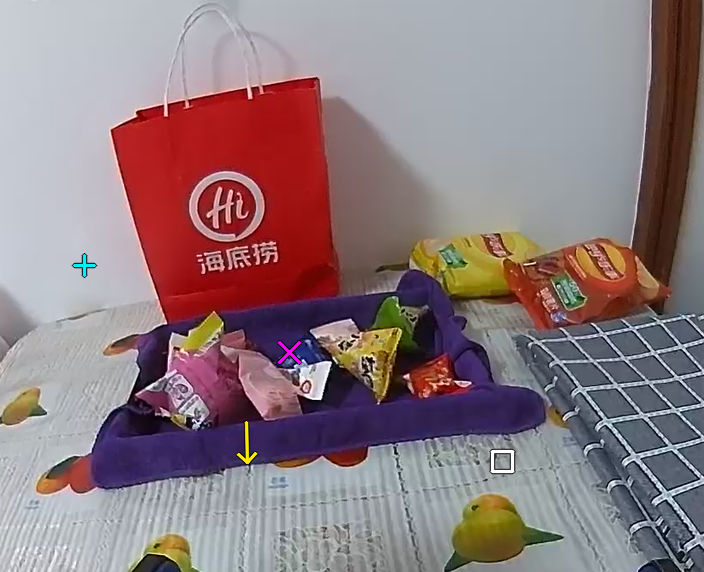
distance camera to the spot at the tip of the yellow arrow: 41.7 centimetres.
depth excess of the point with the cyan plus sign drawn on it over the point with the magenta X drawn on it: 19.2 centimetres.
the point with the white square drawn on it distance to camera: 39.4 centimetres.
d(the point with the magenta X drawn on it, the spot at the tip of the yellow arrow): 13.8 centimetres.
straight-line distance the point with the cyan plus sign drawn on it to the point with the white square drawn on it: 64.2 centimetres.
